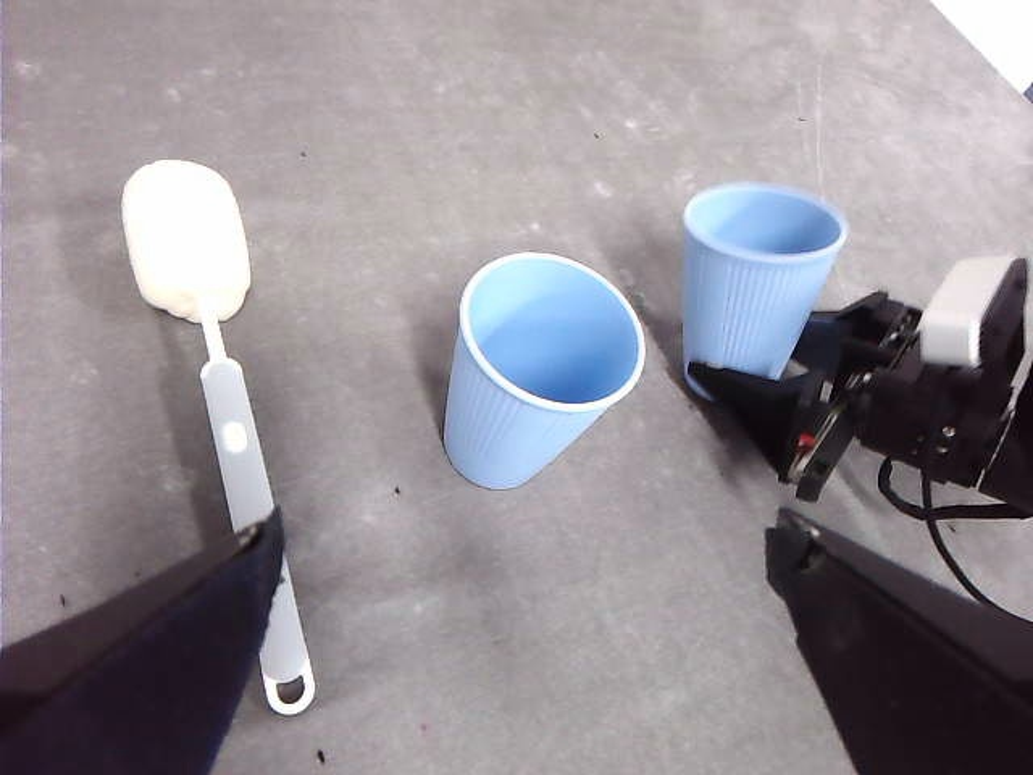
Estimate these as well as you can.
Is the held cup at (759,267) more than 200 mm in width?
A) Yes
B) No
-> B
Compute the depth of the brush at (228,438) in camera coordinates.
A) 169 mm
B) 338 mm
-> B
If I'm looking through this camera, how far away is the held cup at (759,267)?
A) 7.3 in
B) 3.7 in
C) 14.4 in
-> C
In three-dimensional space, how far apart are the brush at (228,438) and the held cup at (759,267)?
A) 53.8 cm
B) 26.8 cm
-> B
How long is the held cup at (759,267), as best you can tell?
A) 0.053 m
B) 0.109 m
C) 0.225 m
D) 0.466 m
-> B
